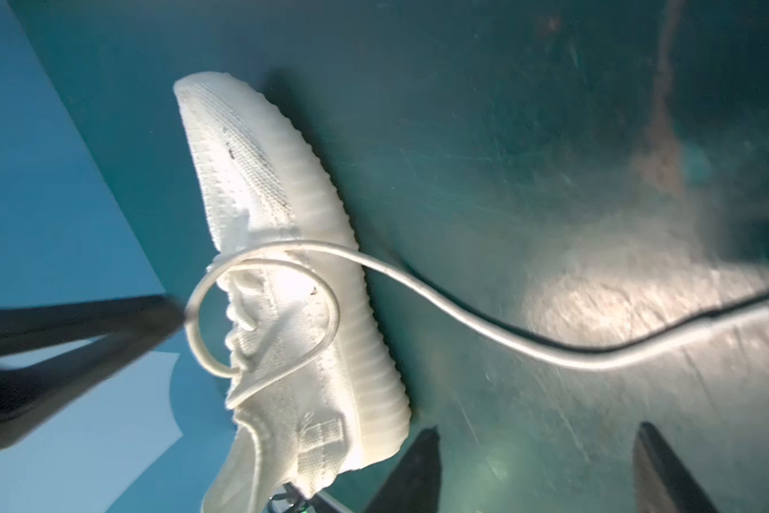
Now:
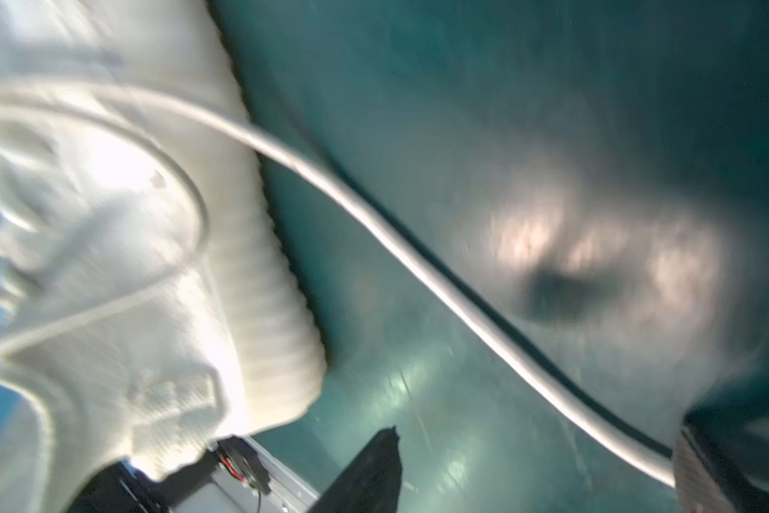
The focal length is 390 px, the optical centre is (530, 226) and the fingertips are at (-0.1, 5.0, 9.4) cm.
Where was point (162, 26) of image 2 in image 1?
[318, 209]
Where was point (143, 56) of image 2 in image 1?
[309, 226]
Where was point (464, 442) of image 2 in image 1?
[502, 449]
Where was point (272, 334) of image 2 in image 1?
[376, 387]
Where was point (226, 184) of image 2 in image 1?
[348, 289]
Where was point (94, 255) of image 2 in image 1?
[280, 341]
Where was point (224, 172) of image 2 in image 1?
[347, 282]
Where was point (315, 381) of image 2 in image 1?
[404, 423]
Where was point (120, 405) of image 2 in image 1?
[293, 438]
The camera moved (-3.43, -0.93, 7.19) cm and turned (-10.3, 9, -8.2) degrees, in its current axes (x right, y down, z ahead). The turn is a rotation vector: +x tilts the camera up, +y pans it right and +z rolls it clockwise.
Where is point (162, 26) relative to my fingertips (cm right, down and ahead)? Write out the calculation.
Match in image 1: (318, 209)
Lens distortion: small
With the camera's turn undone = (318, 209) rotated by (10.3, -9, 8.2) degrees = (232, 92)
Disparity in x = 232 − 162 = 70 px
Pixels from centre = 232 − 530 = -298 px
Depth = (focal length × move right − pixels from centre × move ahead) ÷ disparity = (390 × (-3.43) − (-298) × 7.19) ÷ 70 = (-1337.7 − (-2142.62)) ÷ 70 = 804.92 ÷ 70 = 11.5 cm
Right of the camera ≈ -10.9 cm
Down from the camera ≈ -5.5 cm
Offset = (right, down, depth) − fingertips = (-10.9, -5.5, 11.5) − (-0.1, 5.0, 9.4) = (-10.8, -10.5, 2.1) cm
If I closed now, would that point be between the fingertips? no
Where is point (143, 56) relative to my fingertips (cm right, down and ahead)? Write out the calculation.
Match in image 1: (309, 226)
Lens distortion: small
With the camera's turn undone = (309, 226) rotated by (10.3, -9, 8.2) degrees = (220, 110)
Disparity in x = 220 − 143 = 77 px
Pixels from centre = 220 − 530 = -310 px
Depth = (focal length × move right − pixels from centre × move ahead) ÷ disparity = (390 × (-3.43) − (-310) × 7.19) ÷ 77 = (-1337.7 − (-2228.9)) ÷ 77 = 891.2 ÷ 77 = 11.6 cm
Right of the camera ≈ -11.5 cm
Down from the camera ≈ -4.7 cm
Offset = (right, down, depth) − fingertips = (-11.5, -4.7, 11.6) − (-0.1, 5.0, 9.4) = (-11.4, -9.7, 2.2) cm
If I closed now, would that point be between the fingertips? no
